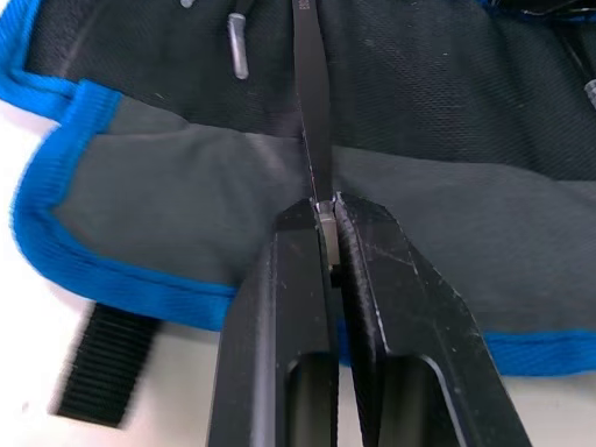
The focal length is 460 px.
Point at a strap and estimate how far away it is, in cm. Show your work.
Position in the image: (108, 362)
Edge pixels: (74, 355), (137, 378)
Size in the image = sqrt((137 - 74)^2 + (378 - 355)^2) = 67 px
Physical size: about 1.4 cm
Depth = focal length * physical size / size in the image = 460 * 1.4 / 67 = 9.6 cm
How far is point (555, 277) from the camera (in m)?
0.104
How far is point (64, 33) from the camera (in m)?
0.138
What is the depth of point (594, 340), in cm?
9.9
